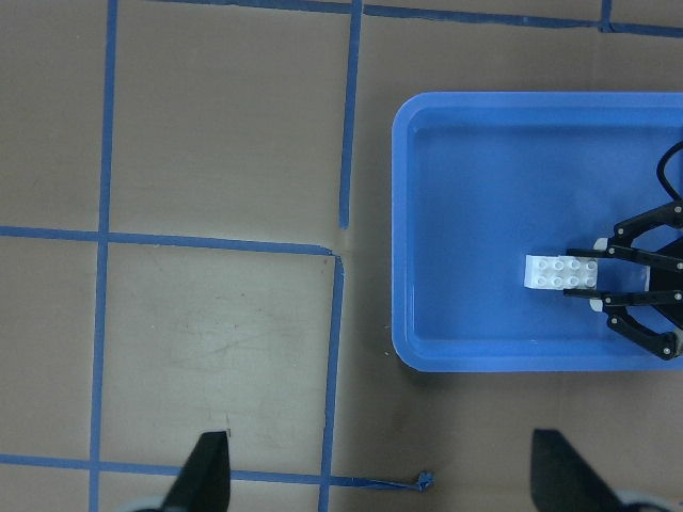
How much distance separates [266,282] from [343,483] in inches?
8.85

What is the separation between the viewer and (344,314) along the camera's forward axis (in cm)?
50.3

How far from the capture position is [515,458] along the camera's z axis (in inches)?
20.15

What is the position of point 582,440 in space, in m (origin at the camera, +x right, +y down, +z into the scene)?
(0.245, 0.192, 0.511)

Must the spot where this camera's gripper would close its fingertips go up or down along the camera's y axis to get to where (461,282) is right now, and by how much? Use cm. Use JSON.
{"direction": "up", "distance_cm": 3.1}

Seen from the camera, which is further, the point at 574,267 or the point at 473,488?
the point at 473,488

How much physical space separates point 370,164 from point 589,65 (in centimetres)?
23.8

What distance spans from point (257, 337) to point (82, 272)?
7.46 inches

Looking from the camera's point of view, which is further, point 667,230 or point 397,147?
point 667,230

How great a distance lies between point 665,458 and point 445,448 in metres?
0.23

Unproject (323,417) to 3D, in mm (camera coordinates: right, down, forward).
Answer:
(-23, 168, 509)

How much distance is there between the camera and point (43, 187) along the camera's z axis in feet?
1.63

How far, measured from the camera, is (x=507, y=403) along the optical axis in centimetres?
50.8

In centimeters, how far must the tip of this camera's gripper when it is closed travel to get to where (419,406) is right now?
36.7

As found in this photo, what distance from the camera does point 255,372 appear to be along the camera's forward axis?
507mm

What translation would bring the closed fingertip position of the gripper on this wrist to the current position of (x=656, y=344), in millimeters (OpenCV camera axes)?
(248, 16, 251)

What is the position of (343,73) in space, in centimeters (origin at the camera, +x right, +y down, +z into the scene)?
(-0.3, -18.1, 49.0)

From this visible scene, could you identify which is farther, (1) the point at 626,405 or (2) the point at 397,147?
(1) the point at 626,405

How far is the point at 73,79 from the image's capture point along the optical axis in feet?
1.61

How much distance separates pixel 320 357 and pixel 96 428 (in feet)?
0.80

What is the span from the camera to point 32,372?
19.95 inches

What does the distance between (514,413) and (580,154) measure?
271mm

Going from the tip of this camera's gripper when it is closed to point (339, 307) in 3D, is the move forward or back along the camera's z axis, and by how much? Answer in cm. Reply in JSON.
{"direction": "forward", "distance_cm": 34.2}

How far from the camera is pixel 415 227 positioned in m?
0.50

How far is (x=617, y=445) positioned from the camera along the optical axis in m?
0.51
